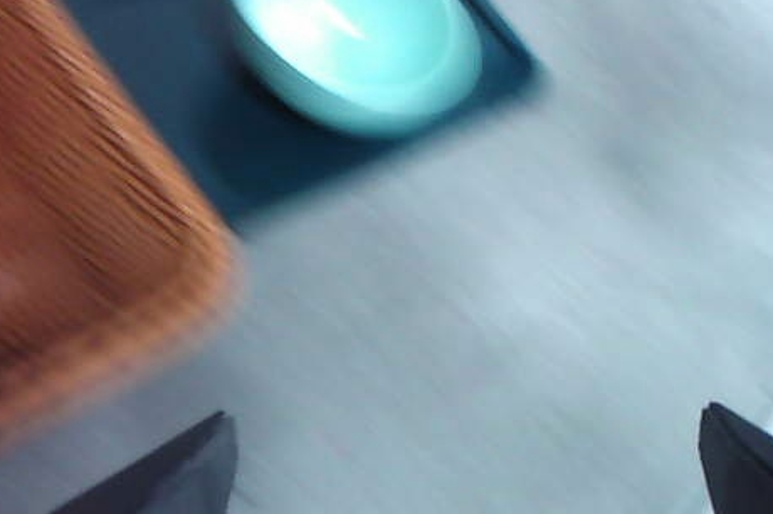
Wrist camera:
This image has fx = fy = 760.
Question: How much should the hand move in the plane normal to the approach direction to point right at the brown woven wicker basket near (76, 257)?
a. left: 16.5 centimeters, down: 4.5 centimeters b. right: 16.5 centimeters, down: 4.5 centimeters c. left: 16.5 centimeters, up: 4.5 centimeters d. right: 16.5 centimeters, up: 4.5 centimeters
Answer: a

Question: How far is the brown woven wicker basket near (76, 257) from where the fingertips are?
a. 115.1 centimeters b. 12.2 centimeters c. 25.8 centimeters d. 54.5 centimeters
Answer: c

